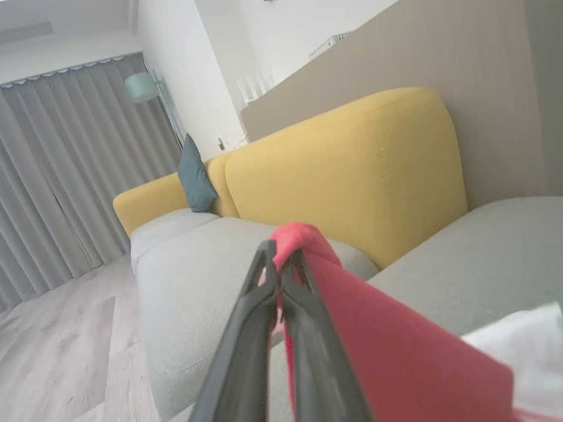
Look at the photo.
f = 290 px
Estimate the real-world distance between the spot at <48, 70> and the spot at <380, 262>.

3.82 metres.

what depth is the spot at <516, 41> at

0.60 metres.

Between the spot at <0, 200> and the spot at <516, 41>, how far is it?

4.04 metres.

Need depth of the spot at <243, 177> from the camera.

1.37 metres.

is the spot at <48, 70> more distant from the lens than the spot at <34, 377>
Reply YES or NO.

YES.

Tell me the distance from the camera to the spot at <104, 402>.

0.99 metres.

